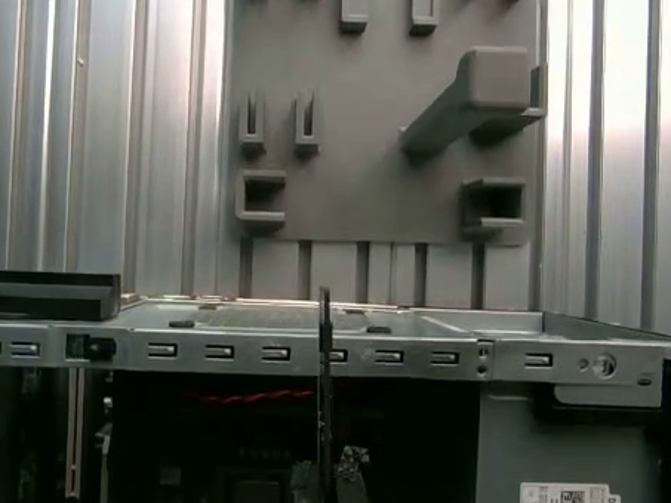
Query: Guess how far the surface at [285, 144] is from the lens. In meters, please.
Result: 0.394 m
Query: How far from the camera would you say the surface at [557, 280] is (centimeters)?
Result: 41.5 cm
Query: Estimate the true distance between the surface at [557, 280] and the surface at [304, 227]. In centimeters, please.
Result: 17.8 cm
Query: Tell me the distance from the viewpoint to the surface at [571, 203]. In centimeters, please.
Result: 41.7 cm
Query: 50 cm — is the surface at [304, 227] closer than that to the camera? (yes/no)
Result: yes
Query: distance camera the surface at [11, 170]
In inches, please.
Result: 15.0 in
